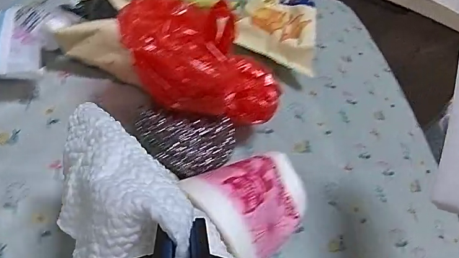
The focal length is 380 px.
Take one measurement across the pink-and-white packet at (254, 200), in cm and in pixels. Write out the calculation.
Actual span ≈ 6.6 cm
Opposite edges: (227, 164), (286, 241)
Apparent span = √((286 - 227)² + (241 - 164)²) = 97 px
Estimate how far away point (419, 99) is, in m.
0.836
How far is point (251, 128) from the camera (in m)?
0.340
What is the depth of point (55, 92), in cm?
31.7
